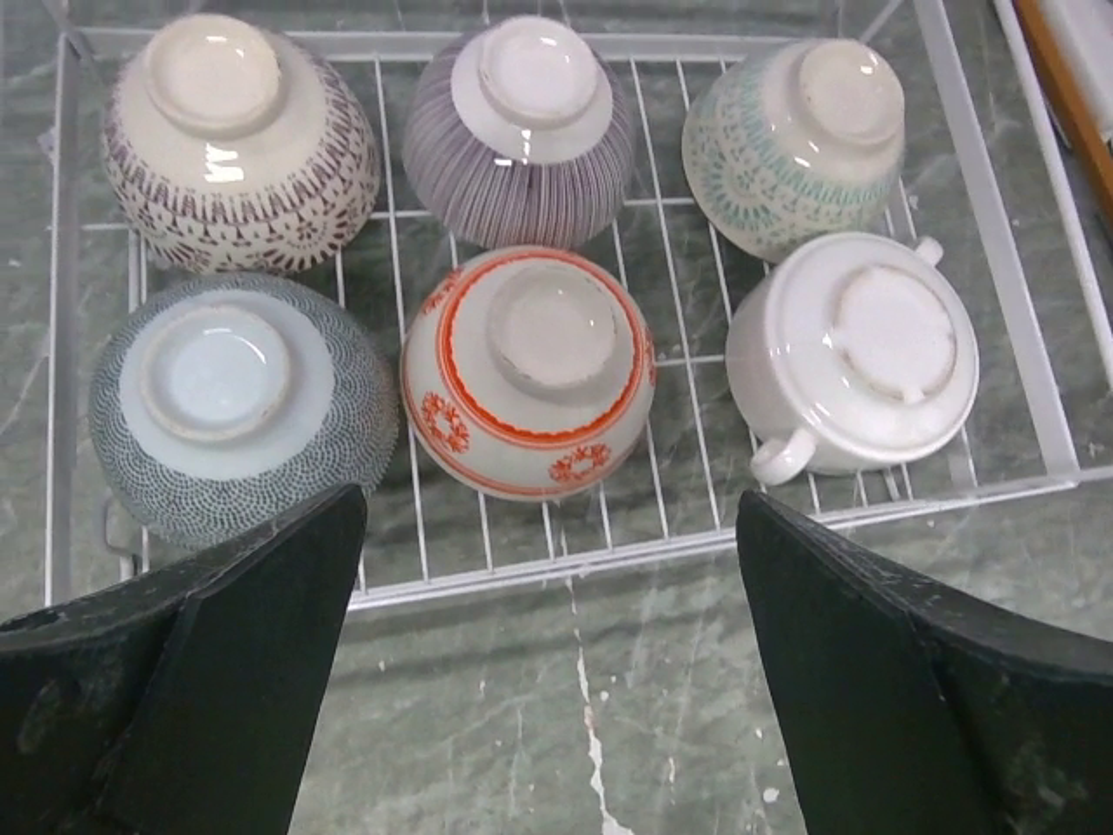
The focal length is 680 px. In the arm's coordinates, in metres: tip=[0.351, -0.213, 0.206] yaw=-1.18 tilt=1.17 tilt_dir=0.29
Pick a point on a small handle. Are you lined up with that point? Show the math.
Small handle: at (778, 461)
Where the gripper would land if lowered straight down: (476, 569)
Offset right in the picture ~ 0.118 m
Offset up in the picture ~ 0.042 m
Picture right, in the arm's axes = (cos(yaw), sin(yaw)) = (cos(-1.18), sin(-1.18)) = (0.381, -0.925)
Picture up, in the arm's axes = (-sin(yaw), cos(yaw)) = (0.925, 0.381)
Move = offset right * picture right + offset up * picture up = 0.118 * (0.381, -0.925) + 0.042 * (0.925, 0.381) = (0.084, -0.093) m
New position = tip + move = (0.351, -0.213) + (0.084, -0.093) = (0.435, -0.306) m
Length of the move = sqrt(0.084**2 + (-0.093)**2) = 0.125 m
Lined up (within 0.02 m)? 0.125 >= 0.02, so no
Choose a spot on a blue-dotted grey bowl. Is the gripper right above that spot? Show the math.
Blue-dotted grey bowl: at (240, 395)
Where the gripper would land if lowered straight down: (476, 569)
Offset right in the picture ~ -0.091 m
Offset up in the picture ~ 0.047 m
Picture right, in the arm's axes = (cos(yaw), sin(yaw)) = (cos(-1.18), sin(-1.18)) = (0.381, -0.925)
Picture up, in the arm's axes = (-sin(yaw), cos(yaw)) = (0.925, 0.381)
Move = offset right * picture right + offset up * picture up = -0.091 * (0.381, -0.925) + 0.047 * (0.925, 0.381) = (0.009, 0.102) m
New position = tip + move = (0.351, -0.213) + (0.009, 0.102) = (0.360, -0.111) m
Length of the move = sqrt(0.009**2 + 0.102**2) = 0.102 m
Lined up (within 0.02 m)? 0.102 >= 0.02, so no
